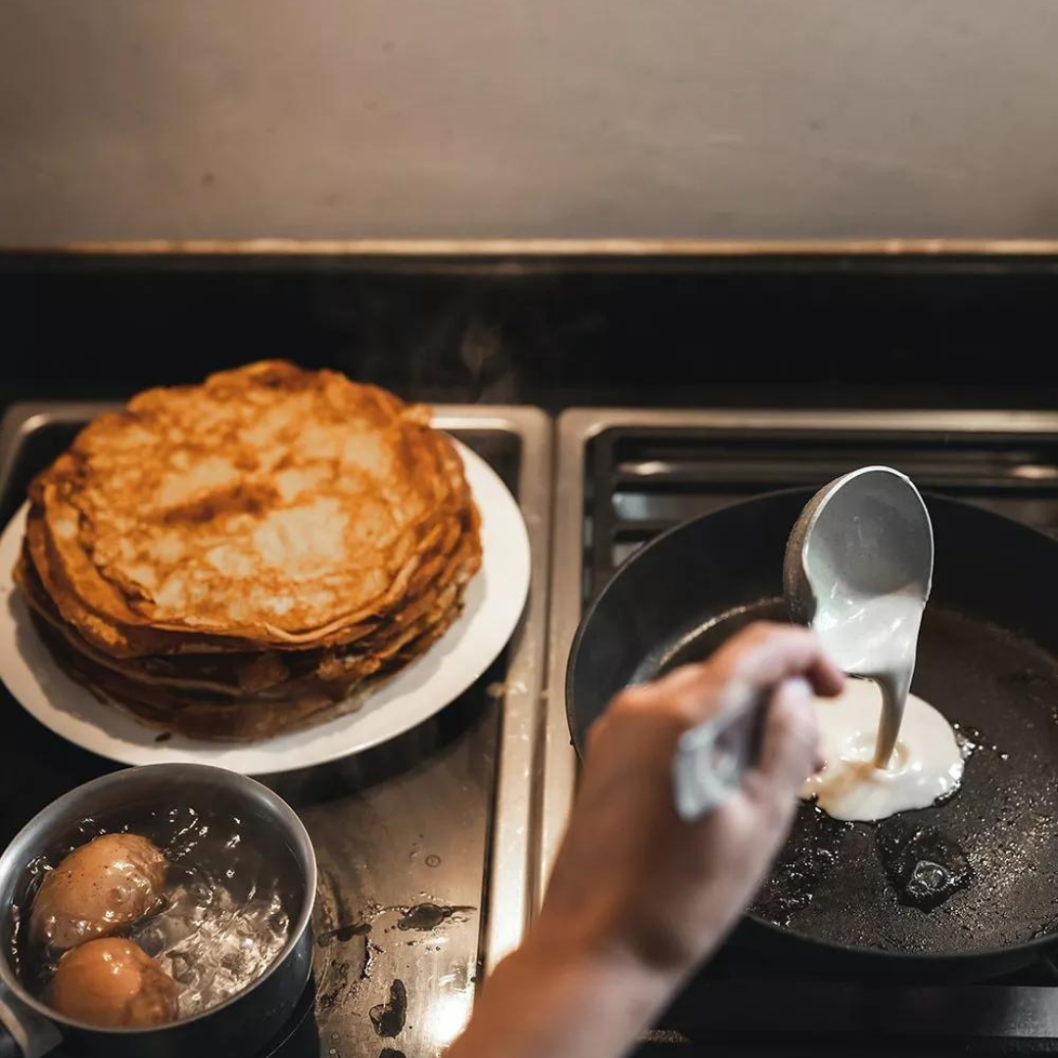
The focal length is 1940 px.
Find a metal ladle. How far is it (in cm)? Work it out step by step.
Position in the image: (819, 571)
Endpoints: (686, 819), (908, 479)
Apparent size = sqrt((908 - 686)**2 + (819 - 479)**2) = 406 px
Real size ~ 16.6 cm
Distance = focal length * real size / apparent size = 1940 * 16.6 / 406 = 79.3 cm
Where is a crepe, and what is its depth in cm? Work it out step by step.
Position in the image: (248, 548)
Endpoints: (23, 593), (473, 504)
Apparent size = sqrt((473 - 23)**2 + (593 - 504)**2) = 459 px
Real size ~ 20.6 cm
Distance = focal length * real size / apparent size = 1940 * 20.6 / 459 = 87.1 cm
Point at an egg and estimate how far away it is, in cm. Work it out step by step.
Position in the image: (97, 889)
Endpoints: (30, 935), (160, 850)
Apparent size = sqrt((160 - 30)**2 + (935 - 850)**2) = 155 px
Real size ~ 5.9 cm
Distance = focal length * real size / apparent size = 1940 * 5.9 / 155 = 73.8 cm
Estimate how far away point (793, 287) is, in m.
0.978
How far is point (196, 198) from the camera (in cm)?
97.6
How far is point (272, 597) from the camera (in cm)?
84.9
